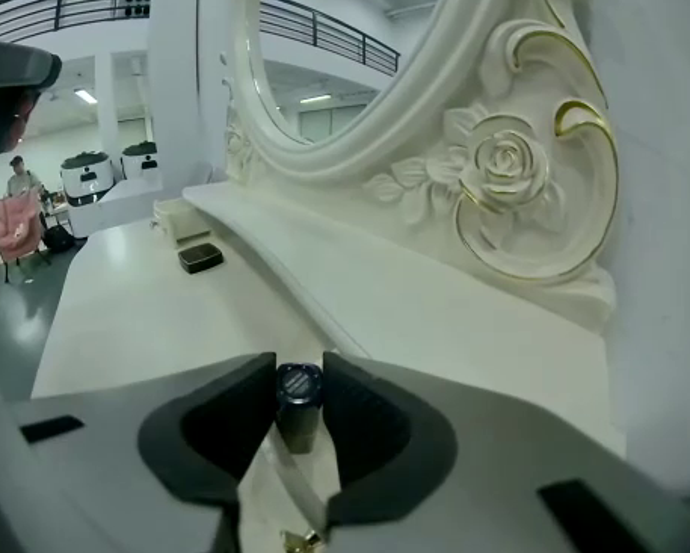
(1) Give me the range from the camera to the point at <366, 257>. Answer in centimeters.
Solution: ~22.0 cm.
(2) how far the small dark cylindrical makeup tube seen at <298, 404> from the compact seen at <201, 259>
Answer in centimeters.
Solution: ~31.4 cm.
(3) Which is closer: the compact seen at <201, 259>, the small dark cylindrical makeup tube seen at <298, 404>?
Solution: The small dark cylindrical makeup tube.
(4) distance camera the point at <115, 312>
Answer in centimeters.
Solution: ~21.5 cm.
(5) Identify whichever of the point at <489, 213> and the point at <204, 251> lies farther from the camera.
Solution: The point at <204, 251>.
(6) Is the point at <204, 43> nearer to the camera than the point at <376, 256>, or the other way round?
Solution: The point at <376, 256>.
(7) Quick one: depth of the point at <117, 166>? Answer in centimeters.
Solution: ~159.1 cm.
